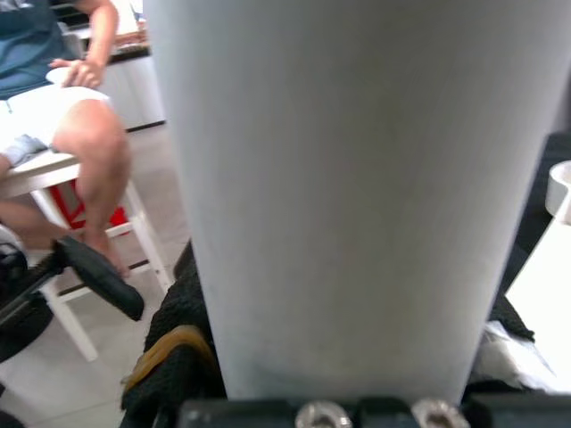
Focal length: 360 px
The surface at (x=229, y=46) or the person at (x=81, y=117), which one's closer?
The surface at (x=229, y=46)
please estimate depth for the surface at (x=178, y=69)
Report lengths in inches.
About 1.9 inches
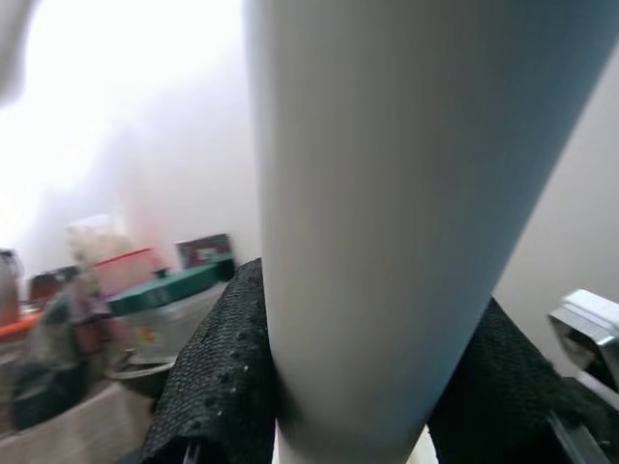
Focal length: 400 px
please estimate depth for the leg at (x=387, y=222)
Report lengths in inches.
About 2.3 inches
